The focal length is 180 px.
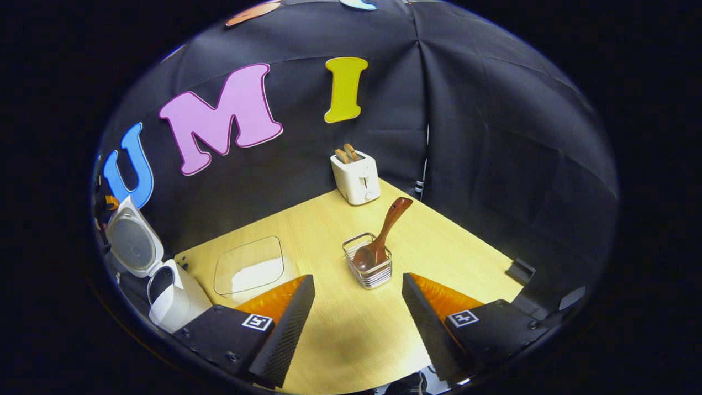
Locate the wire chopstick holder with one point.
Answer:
(368, 269)

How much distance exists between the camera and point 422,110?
0.647 m

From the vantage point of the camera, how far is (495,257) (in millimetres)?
315

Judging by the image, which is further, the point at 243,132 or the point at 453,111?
the point at 453,111

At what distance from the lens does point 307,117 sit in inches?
20.59

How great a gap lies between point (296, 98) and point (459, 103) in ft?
1.898

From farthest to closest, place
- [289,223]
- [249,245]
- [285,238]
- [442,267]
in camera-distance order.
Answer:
1. [289,223]
2. [285,238]
3. [249,245]
4. [442,267]

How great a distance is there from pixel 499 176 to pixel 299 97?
2.456 ft

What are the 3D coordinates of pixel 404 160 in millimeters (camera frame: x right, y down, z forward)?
(246, -196, 786)

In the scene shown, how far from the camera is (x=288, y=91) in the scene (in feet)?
1.379

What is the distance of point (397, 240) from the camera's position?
0.461 m

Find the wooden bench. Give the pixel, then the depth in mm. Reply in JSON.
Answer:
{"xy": [438, 242], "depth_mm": 420}

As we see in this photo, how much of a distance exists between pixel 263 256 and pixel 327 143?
19.39 inches

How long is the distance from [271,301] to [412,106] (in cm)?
81.7

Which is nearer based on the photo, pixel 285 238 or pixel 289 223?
pixel 285 238

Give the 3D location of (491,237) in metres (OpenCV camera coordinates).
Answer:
(0.604, 0.186, 0.568)

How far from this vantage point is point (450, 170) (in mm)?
666

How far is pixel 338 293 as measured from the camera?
34.8 cm

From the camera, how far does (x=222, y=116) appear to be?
34.9cm
